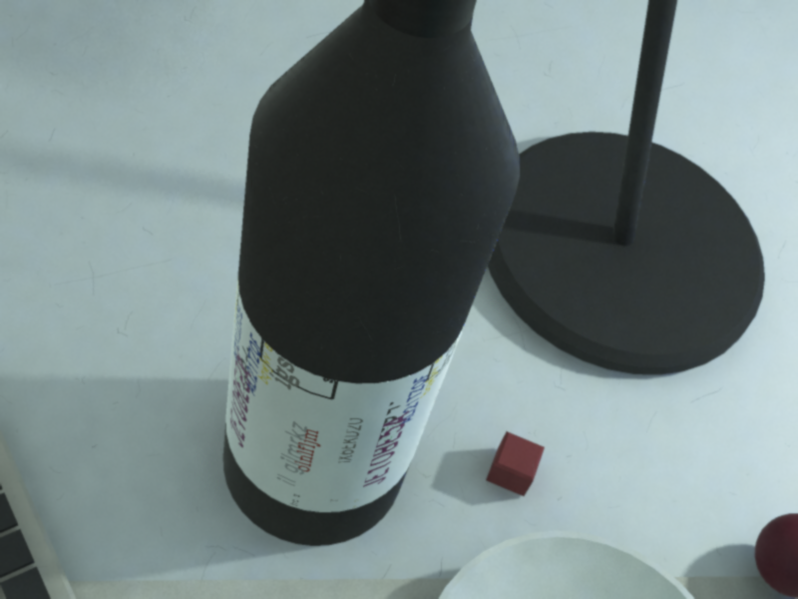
Range to pixel <224, 455>? -> 54 centimeters
depth from camera for the cube at <515, 463> -> 56 centimeters
What's the camera's distance to pixel <285, 56>? -> 71 centimeters
depth from camera for pixel <226, 458> -> 54 centimeters
What distance is pixel <279, 297> from the camera at? -> 39 centimeters
Which one is less deep in the scene, pixel <661, 209> or pixel <499, 572>? -> Pixel <499, 572>
How far away does pixel <361, 301> sit from the point where this was shot? -> 37 centimeters
